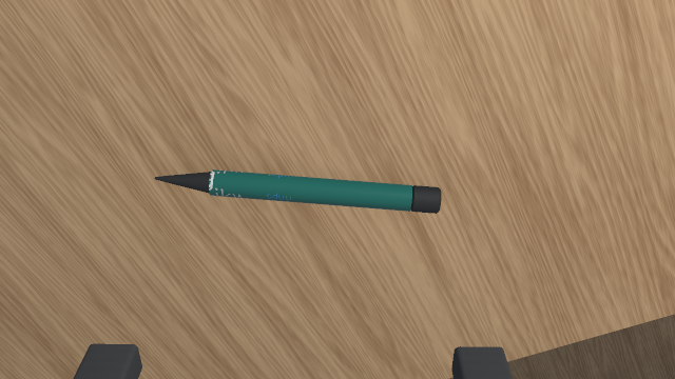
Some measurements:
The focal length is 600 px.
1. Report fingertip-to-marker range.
14.6 centimeters
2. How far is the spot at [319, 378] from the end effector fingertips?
23.6 centimeters
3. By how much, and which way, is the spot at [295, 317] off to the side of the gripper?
left: 1.5 centimeters
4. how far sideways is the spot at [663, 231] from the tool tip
right: 16.5 centimeters
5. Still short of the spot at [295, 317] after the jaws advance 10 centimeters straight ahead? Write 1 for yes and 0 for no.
1
